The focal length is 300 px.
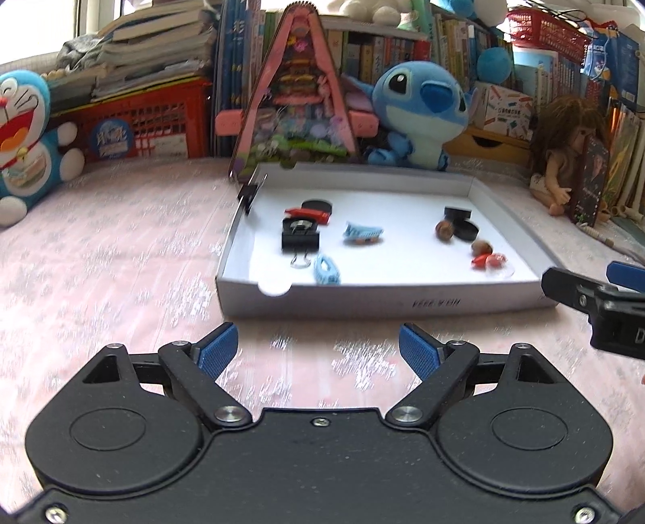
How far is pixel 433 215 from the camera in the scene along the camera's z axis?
345mm

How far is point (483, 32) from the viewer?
0.417 meters

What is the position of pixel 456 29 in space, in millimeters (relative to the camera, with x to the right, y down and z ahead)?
(265, -437, 418)

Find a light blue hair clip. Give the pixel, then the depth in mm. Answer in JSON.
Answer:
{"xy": [326, 271], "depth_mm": 227}

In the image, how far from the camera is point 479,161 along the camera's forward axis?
0.492m

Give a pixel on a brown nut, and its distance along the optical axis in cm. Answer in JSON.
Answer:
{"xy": [444, 229], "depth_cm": 29.5}

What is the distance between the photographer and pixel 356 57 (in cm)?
45.4

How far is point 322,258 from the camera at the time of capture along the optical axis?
0.243 meters

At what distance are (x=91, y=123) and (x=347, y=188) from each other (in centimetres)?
47.4

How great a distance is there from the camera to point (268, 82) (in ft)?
1.075

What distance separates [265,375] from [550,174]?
0.568 m

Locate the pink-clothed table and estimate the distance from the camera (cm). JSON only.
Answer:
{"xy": [120, 261], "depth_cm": 23.6}

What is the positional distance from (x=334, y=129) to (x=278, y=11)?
0.806ft

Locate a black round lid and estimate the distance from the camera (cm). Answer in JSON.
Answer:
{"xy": [318, 205], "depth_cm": 32.7}

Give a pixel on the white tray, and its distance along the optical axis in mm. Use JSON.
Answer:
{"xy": [378, 295], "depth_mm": 191}

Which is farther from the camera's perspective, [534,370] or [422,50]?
[422,50]

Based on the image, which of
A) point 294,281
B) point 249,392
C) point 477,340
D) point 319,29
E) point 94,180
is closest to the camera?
point 249,392

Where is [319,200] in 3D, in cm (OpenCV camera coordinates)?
(-0.2, -5.9, 33.5)

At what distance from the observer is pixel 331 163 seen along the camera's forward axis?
403mm

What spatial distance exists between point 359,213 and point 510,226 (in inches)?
7.31

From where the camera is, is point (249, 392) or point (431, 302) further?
point (431, 302)

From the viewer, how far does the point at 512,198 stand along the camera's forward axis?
16.87 inches

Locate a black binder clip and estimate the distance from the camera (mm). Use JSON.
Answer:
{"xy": [300, 239], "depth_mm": 261}
